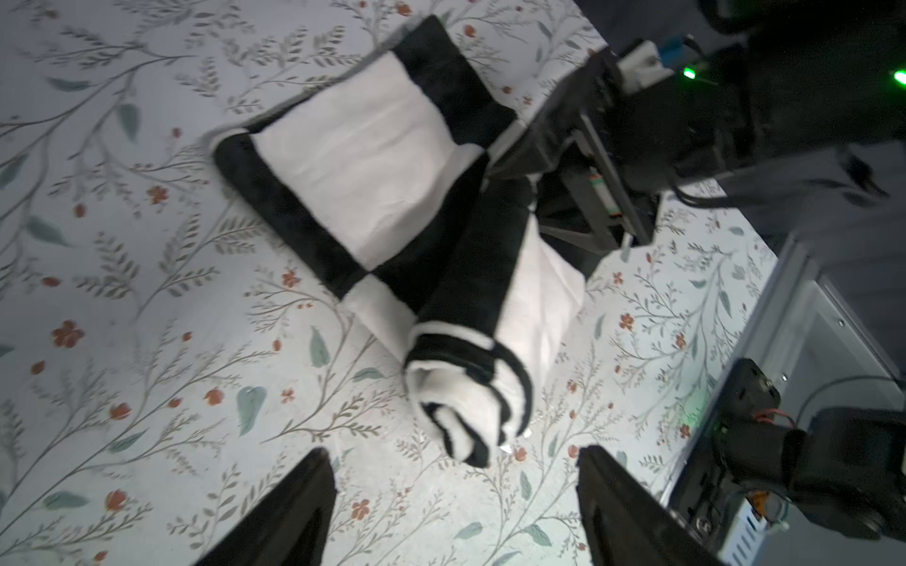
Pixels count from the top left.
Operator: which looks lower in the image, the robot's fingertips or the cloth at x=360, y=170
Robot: The robot's fingertips
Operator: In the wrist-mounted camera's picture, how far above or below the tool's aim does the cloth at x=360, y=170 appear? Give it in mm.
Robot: 44 millimeters up
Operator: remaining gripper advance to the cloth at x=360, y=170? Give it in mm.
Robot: 227 millimeters
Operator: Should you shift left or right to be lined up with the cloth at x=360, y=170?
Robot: Left
